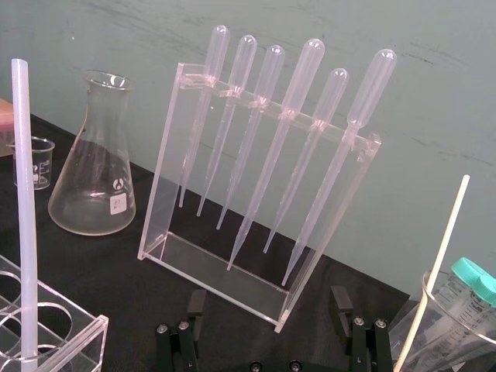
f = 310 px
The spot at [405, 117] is 183mm above the table.
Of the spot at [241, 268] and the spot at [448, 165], the spot at [448, 165] is higher.
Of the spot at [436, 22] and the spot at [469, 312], the spot at [469, 312] is lower.
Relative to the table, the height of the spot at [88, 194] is 47mm.
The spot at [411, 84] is 237mm above the table.
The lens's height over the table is 226mm.
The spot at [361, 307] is 0mm above the table.
